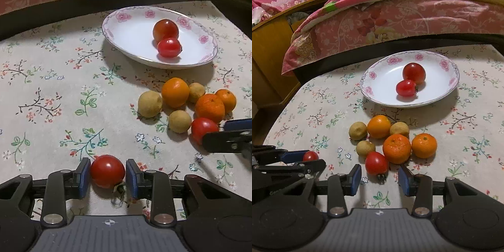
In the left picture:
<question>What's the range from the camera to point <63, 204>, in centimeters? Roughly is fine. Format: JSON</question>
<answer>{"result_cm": 7}</answer>
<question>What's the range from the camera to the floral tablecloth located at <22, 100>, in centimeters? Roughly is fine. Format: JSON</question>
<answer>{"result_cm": 21}</answer>
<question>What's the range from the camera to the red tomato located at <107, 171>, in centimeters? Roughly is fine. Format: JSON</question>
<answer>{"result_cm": 14}</answer>
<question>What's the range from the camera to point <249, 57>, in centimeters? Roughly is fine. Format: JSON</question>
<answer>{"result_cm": 31}</answer>
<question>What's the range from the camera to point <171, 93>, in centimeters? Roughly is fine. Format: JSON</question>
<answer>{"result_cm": 20}</answer>
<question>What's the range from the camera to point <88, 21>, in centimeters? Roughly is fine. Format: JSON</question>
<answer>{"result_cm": 31}</answer>
